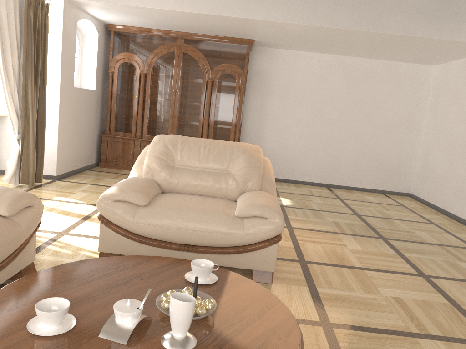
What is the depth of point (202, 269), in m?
1.780
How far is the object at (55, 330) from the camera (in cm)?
133.0
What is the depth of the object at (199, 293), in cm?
151.4
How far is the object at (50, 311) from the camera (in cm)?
132.9
